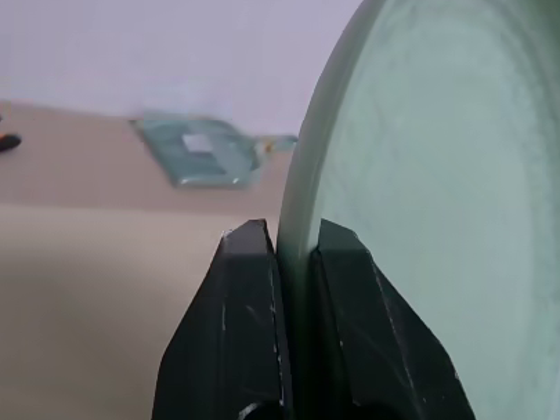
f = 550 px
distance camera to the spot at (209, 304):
70 millimeters.
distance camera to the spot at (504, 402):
185 millimeters.
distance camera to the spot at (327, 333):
71 millimeters.
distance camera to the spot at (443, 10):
145 millimeters.
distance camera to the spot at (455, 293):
164 millimeters.
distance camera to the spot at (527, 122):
190 millimeters.
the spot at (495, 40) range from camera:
168 millimeters.
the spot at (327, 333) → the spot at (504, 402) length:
140 millimeters.
